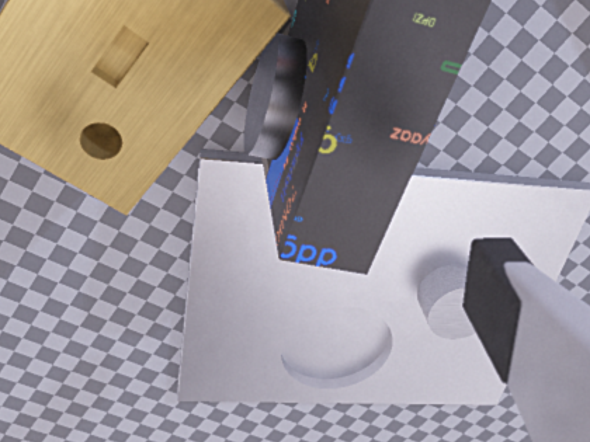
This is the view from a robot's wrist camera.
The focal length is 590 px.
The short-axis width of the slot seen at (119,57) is 0.007m.
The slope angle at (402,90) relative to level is 0°.
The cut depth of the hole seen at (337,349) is 0.006m.
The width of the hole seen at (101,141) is 0.011m.
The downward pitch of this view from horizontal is 55°.
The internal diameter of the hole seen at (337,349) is 0.054m.
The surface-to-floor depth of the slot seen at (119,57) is 0.005m.
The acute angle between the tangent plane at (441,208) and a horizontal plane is 0°.
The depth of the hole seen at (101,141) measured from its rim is 0.014m.
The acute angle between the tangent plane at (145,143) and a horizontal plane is 0°.
